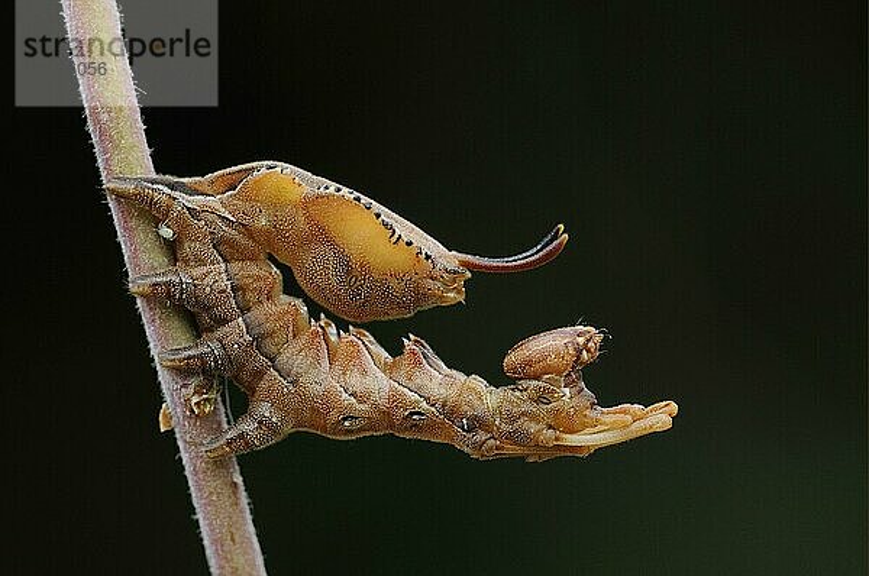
How far back from the lens is the lobster moth larva seen at 354,288 (cm)?
13.5 cm.

